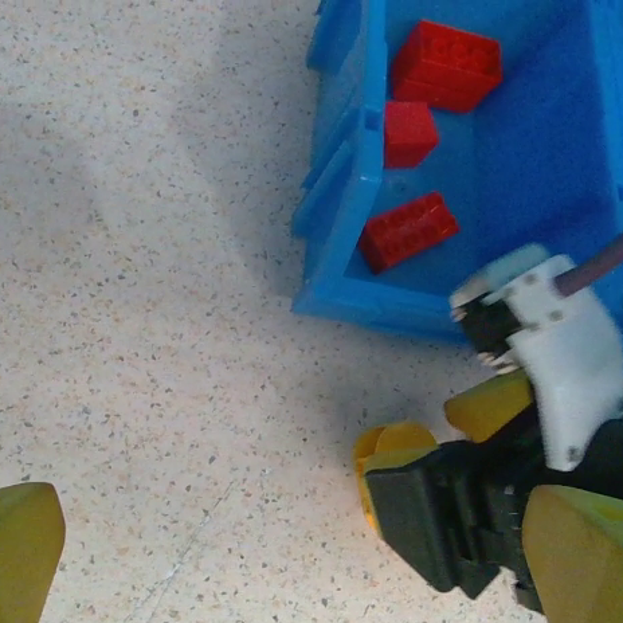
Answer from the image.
- the blue tray at (541, 167) up/down offset (gripper frame): Up 1.2 centimeters
- fingertip-to-blue tray at (541, 167) lateral offset: Right 15.4 centimeters
- the blue tray at (541, 167) z-depth: 32.1 centimeters
